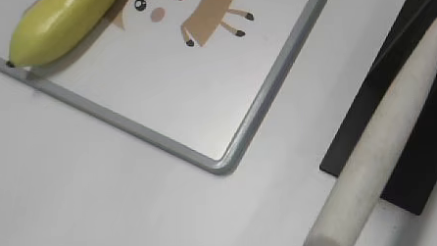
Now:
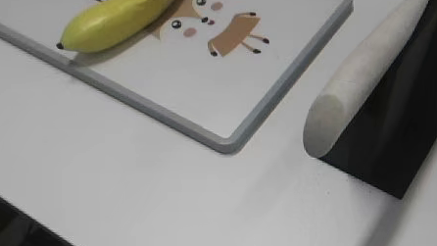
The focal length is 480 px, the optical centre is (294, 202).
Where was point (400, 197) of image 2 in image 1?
[418, 213]
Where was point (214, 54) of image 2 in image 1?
[190, 43]
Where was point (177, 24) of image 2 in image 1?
[141, 4]
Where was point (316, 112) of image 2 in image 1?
out of view
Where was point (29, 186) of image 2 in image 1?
[20, 238]
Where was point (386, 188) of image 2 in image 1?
[402, 204]
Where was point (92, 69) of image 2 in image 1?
[54, 81]
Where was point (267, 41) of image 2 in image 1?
[251, 17]
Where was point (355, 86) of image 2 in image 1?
[355, 219]
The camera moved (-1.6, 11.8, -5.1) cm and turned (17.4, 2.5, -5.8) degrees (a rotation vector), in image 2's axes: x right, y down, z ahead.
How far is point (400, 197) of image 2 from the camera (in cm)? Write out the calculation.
Match in image 1: (418, 213)
Lens distortion: small
With the camera's turn undone = (418, 213) rotated by (-17.4, -2.5, 5.8) degrees = (393, 376)
Parallax in y = 376 - 197 = 179 px
Pixels from centre = 376 - 202 = 174 px
Depth = (focal length * move down - pixels from centre * move ahead) / parallax = (480 * 11.8 - 174 * (-5.1)) / 179 = (5664 - (-887.4)) / 179 = 6551.4 / 179 = 36.6 cm
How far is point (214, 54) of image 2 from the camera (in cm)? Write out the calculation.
Match in image 1: (190, 43)
Lens distortion: small
With the camera's turn undone = (190, 43) rotated by (-17.4, -2.5, 5.8) degrees = (183, 183)
Parallax in y = 183 - 54 = 129 px
Pixels from centre = 183 - 202 = -19 px
Depth = (focal length * move down - pixels from centre * move ahead) / parallax = (480 * 11.8 - (-19) * (-5.1)) / 129 = (5664 - 96.9) / 129 = 5567.1 / 129 = 43.2 cm
